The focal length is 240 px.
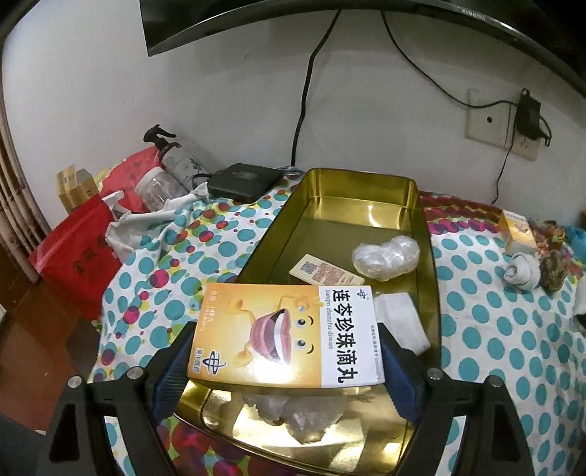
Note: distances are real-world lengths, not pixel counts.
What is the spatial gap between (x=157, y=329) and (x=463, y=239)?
39.7 cm

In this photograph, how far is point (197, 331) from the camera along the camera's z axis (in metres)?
0.096

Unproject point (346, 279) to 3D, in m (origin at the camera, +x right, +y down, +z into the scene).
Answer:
(0.045, 0.035, 0.193)

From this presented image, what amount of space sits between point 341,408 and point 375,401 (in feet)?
0.151

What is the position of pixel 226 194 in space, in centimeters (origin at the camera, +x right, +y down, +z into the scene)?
(-11.1, -7.4, 38.3)

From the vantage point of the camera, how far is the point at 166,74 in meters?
0.360

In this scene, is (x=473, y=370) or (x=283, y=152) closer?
(x=473, y=370)

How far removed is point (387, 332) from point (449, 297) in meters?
0.162

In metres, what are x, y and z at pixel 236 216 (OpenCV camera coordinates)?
(-0.084, -0.033, 0.346)

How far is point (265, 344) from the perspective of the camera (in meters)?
0.093

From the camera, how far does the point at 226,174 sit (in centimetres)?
41.6

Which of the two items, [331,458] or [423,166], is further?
[423,166]

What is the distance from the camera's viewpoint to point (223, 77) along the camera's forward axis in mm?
353

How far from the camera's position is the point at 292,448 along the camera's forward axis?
0.115 metres

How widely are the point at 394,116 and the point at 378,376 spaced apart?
374mm

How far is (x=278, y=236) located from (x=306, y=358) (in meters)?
0.171

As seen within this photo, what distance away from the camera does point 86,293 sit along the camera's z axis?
10.04 inches

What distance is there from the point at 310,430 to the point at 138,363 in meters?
0.178

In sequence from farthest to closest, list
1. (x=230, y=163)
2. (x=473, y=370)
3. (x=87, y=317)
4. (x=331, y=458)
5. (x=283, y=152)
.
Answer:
(x=230, y=163)
(x=283, y=152)
(x=87, y=317)
(x=473, y=370)
(x=331, y=458)

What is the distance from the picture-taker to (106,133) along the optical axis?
49.0 centimetres

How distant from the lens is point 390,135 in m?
0.344

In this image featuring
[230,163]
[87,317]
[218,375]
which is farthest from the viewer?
[230,163]

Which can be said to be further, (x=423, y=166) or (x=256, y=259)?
(x=423, y=166)
